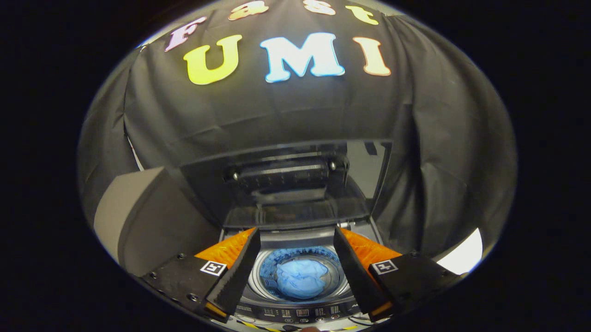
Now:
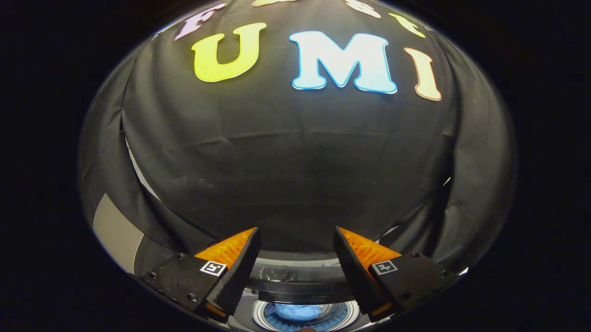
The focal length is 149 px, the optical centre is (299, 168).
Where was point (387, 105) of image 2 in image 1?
[339, 84]
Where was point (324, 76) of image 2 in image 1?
[288, 70]
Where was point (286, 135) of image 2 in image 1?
[265, 117]
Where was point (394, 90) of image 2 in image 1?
[342, 72]
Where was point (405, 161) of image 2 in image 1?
[367, 126]
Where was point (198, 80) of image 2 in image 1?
[192, 84]
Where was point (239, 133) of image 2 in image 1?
[229, 121]
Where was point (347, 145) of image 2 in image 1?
[313, 118]
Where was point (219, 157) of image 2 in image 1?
[214, 143]
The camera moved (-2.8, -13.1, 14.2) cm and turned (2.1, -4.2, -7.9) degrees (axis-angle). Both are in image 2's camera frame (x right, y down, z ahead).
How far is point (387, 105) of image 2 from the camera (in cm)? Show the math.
Match in image 1: (339, 84)
Lens distortion: too large to triangulate
Estimated depth ≈ 41.3 cm
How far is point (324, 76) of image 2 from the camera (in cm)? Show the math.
Match in image 1: (288, 70)
Lens distortion: too large to triangulate
Estimated depth ≈ 39.5 cm
